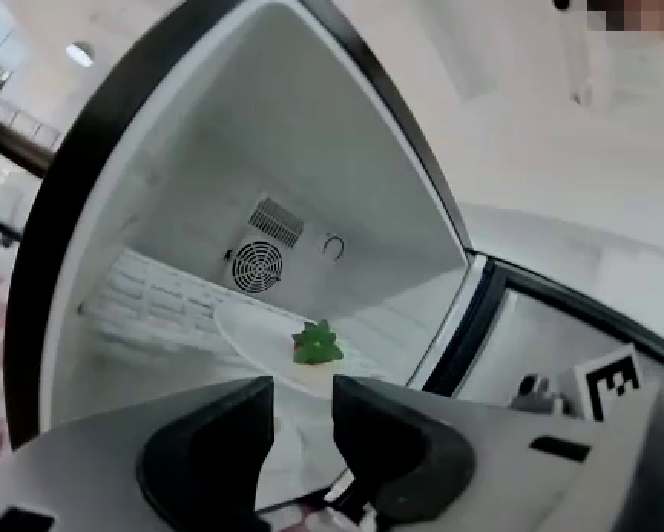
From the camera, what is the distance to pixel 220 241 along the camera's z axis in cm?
28.5

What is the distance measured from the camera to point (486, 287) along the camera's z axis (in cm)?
29.1

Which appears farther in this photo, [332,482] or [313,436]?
[313,436]

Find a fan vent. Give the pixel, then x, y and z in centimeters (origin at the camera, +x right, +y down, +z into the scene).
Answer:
[258,267], at (-10.7, 0.2, 32.5)

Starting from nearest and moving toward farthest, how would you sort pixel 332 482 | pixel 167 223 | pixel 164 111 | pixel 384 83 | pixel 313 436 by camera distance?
pixel 164 111 < pixel 384 83 < pixel 167 223 < pixel 332 482 < pixel 313 436

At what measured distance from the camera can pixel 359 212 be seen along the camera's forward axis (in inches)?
12.46

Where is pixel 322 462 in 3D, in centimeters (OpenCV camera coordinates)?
(-0.7, 32.0, 31.0)

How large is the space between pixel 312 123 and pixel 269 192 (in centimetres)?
15.5

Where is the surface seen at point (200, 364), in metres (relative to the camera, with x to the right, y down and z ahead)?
(-0.202, 0.154, 0.308)

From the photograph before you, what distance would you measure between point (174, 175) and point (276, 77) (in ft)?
0.573

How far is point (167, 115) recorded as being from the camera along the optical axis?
0.076 meters

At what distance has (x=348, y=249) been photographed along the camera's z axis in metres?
0.440

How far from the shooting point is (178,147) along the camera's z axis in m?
0.217

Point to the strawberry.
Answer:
[316,344]

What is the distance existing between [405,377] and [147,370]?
0.372 metres

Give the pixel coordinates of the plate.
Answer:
[261, 333]

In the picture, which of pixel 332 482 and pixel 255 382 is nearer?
pixel 255 382

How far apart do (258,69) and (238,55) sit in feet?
0.071

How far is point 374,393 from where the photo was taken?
0.079 m

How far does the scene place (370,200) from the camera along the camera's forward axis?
26.5 cm
